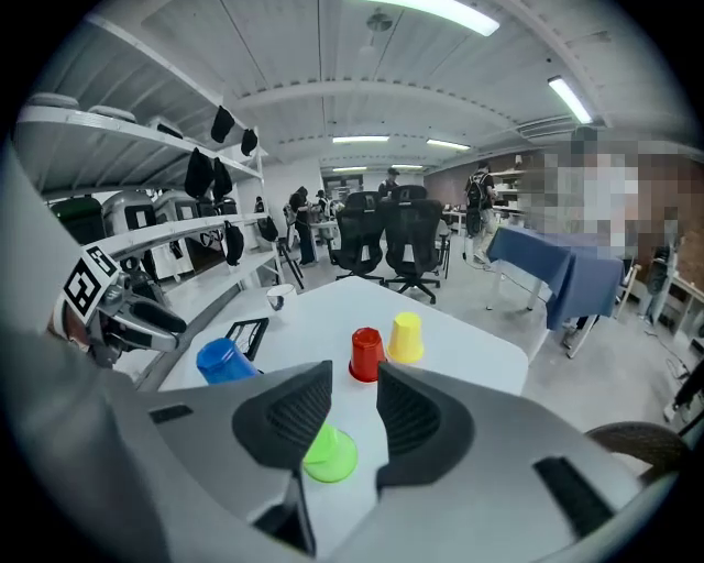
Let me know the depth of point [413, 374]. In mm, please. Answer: I'd say 79 millimetres.
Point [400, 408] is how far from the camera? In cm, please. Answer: Point [400, 408] sits about 8 centimetres away.
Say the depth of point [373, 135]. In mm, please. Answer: Its depth is about 2850 millimetres.
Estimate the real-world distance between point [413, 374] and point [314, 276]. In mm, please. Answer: ~2634 millimetres
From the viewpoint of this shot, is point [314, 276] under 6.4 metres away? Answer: Yes
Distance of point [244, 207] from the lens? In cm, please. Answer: Roughly 390 centimetres.
